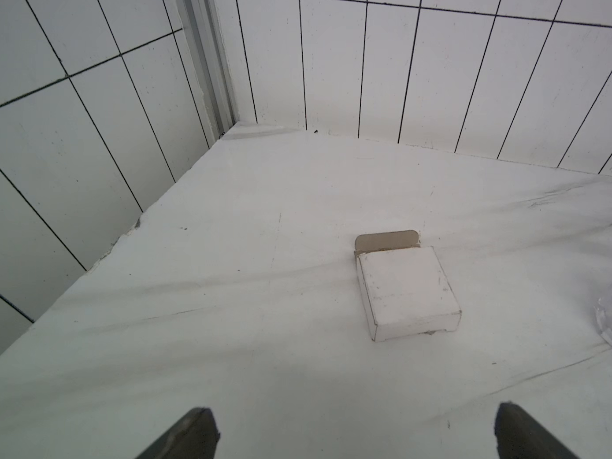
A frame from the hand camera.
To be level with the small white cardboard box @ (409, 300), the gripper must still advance 4.0 inches.
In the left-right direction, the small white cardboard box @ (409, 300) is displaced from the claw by 1.8 inches right.
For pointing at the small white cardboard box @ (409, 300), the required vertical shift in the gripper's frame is down.
